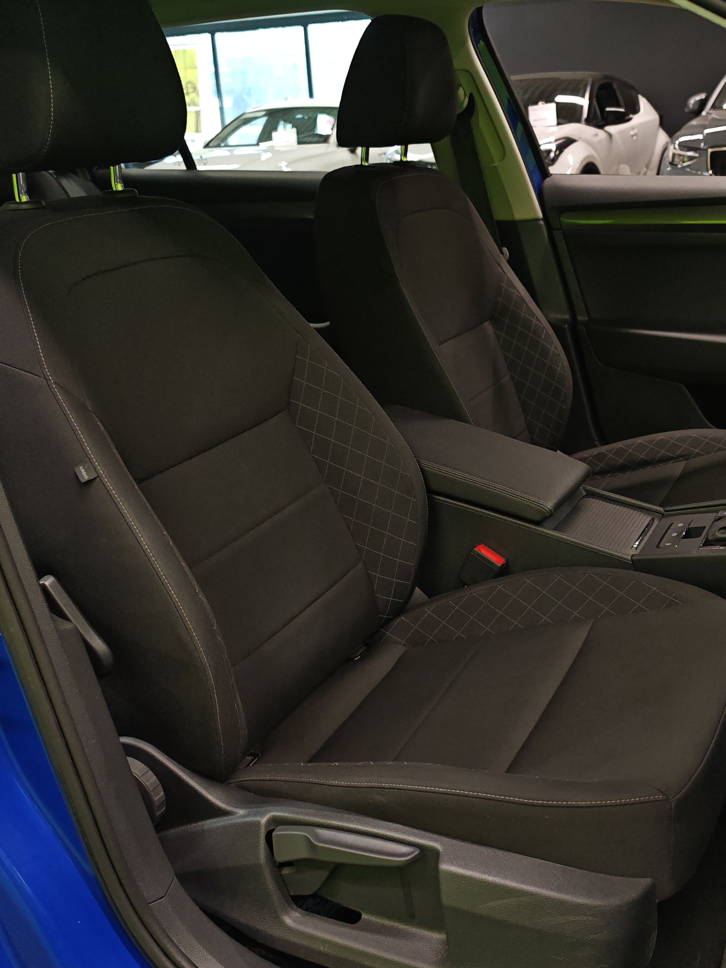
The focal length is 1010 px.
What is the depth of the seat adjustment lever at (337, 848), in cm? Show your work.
Edges: (272, 843), (419, 848)
Real size ≈ 13.4 cm
Apparent size = √((419 - 272)² + (848 - 843)²) = 147 px
Depth = focal length · real size / apparent size = 1010 · 13.4 / 147 = 92.1 cm
